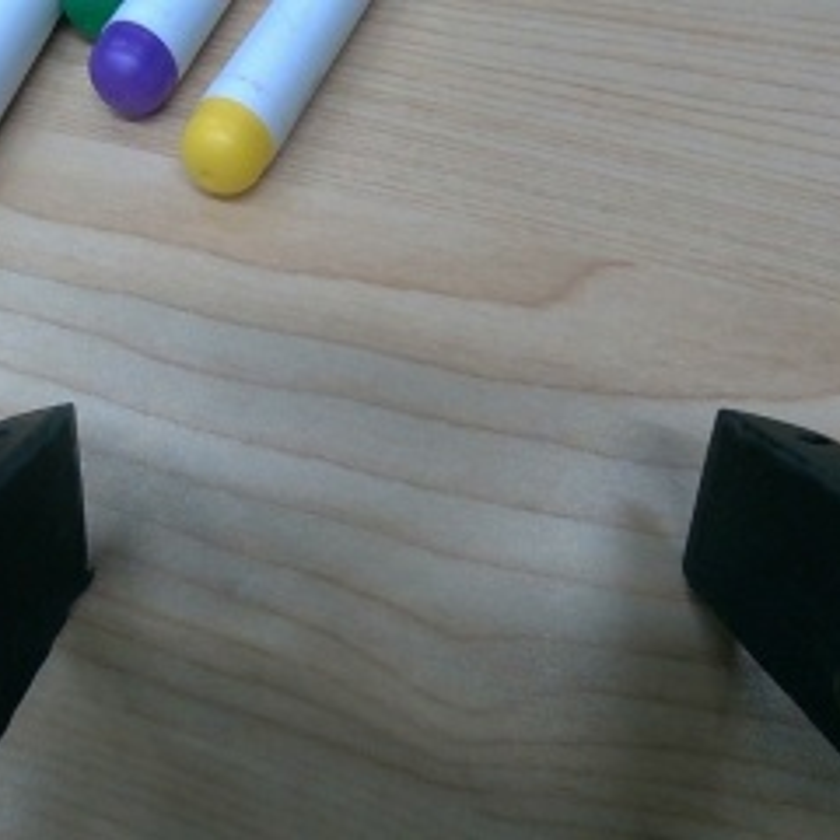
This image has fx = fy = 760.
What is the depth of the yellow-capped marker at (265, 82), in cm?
12.7
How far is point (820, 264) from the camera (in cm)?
12.6
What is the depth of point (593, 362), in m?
0.117
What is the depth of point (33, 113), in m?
0.142
